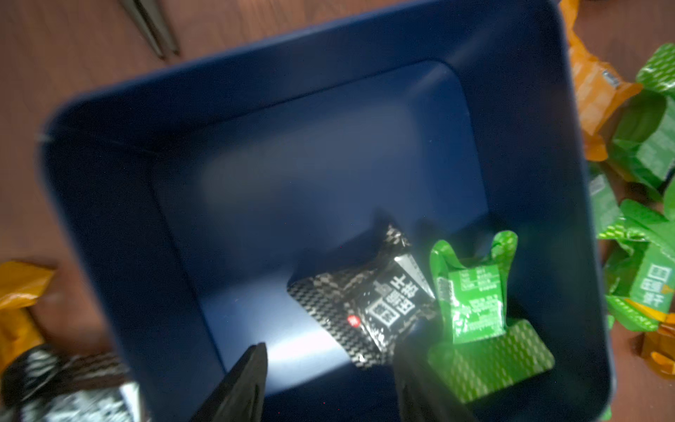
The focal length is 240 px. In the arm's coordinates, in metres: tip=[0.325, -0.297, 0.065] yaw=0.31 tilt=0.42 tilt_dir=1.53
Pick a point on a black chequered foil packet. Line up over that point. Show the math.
Black chequered foil packet: pixel (366, 302)
Spot straight below the gripper: (324, 309)
Offset right in the picture ≈ 0.023 m
Offset up in the picture ≈ 0.005 m
Picture right, in the arm's axes = (cos(yaw), sin(yaw)) = (cos(0.31), sin(0.31)) = (0.952, 0.305)
Picture up, in the arm's axes = (-sin(yaw), cos(yaw)) = (-0.305, 0.952)
Move = offset right × picture right + offset up × picture up = 0.023 × (0.952, 0.305) + 0.005 × (-0.305, 0.952) = (0.020, 0.012) m
New position = tip + move = (0.325, -0.297) + (0.020, 0.012) = (0.345, -0.285) m
Length of the move = √(0.020² + 0.012²) = 0.023 m
Lined up already (within 0.02 m)? 0.023 ≥ 0.02, so no
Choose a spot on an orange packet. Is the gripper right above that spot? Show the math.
Orange packet: pixel (603, 91)
Spot straight below the gripper: (324, 309)
Offset right in the picture ≈ 0.172 m
Offset up in the picture ≈ 0.117 m
Picture right, in the arm's axes = (cos(yaw), sin(yaw)) = (cos(0.31), sin(0.31)) = (0.952, 0.305)
Picture up, in the arm's axes = (-sin(yaw), cos(yaw)) = (-0.305, 0.952)
Move = offset right × picture right + offset up × picture up = 0.172 × (0.952, 0.305) + 0.117 × (-0.305, 0.952) = (0.128, 0.164) m
New position = tip + move = (0.325, -0.297) + (0.128, 0.164) = (0.453, -0.133) m
Length of the move = √(0.128² + 0.164²) = 0.208 m
Lined up (within 0.02 m)? 0.208 ≥ 0.02, so no
